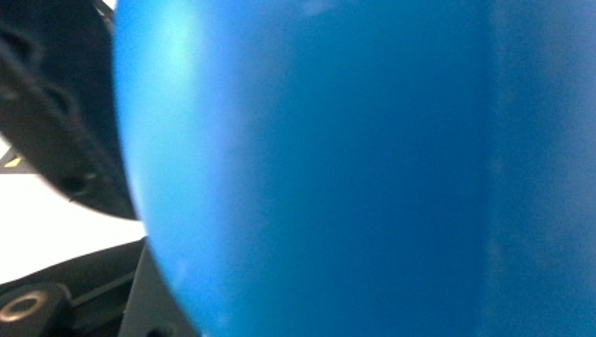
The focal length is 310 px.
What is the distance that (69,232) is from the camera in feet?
3.426

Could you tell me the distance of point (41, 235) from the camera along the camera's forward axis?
1037 mm
